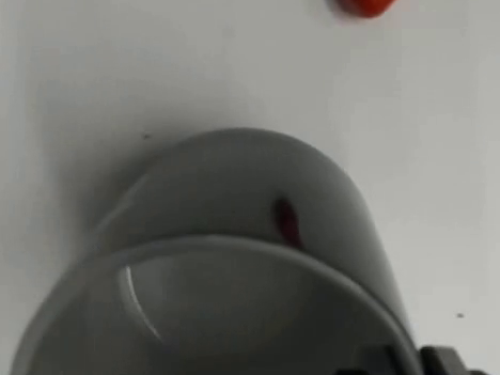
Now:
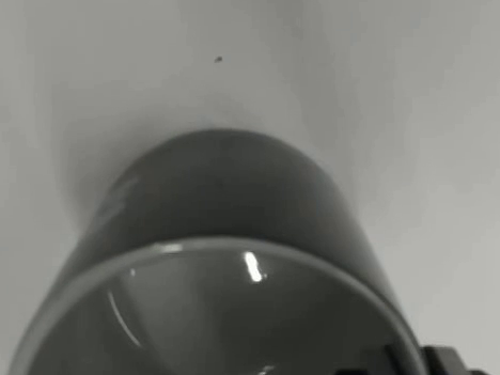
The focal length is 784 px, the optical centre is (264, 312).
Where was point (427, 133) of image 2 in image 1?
hidden
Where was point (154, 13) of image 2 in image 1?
[113, 94]
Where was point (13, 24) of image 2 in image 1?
out of view
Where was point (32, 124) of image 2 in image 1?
out of view
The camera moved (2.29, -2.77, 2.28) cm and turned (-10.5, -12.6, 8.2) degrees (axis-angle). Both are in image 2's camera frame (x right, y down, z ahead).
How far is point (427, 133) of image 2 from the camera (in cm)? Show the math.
Same point in image 1: hidden, so can't triangulate
Estimated depth ≈ 22.6 cm
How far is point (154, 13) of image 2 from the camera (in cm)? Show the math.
Same point in image 1: (113, 94)
Lens distortion: small
Corrected for the turn = (113, 94) rotated by (10.5, 12.6, -8.2) degrees = (241, -51)
Shift in x = 241 - 154 = 87 px
Pixels from centre = 241 - 264 = -23 px
Depth = (focal length * move right - pixels from centre * move ahead) / shift = (784 * 2.29 - (-23) * 2.28) / 87 = (1795.36 - (-52.44)) / 87 = 1847.8 / 87 = 21.2 cm
